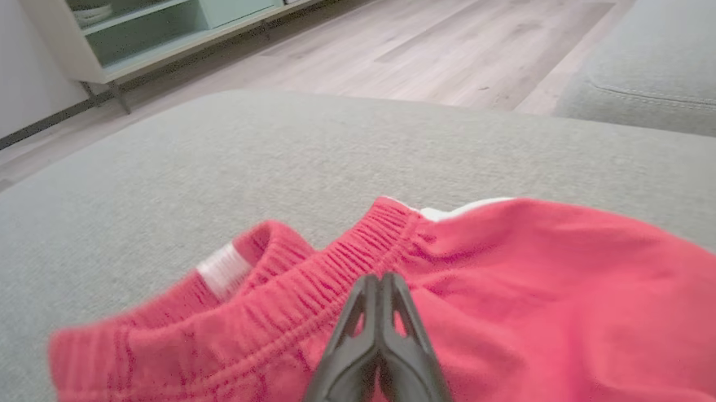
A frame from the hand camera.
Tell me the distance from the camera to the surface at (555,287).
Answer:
12.0 cm
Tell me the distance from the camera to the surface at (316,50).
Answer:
204.8 cm
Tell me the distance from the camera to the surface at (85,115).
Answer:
194.2 cm
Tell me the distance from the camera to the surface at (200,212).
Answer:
26.5 cm
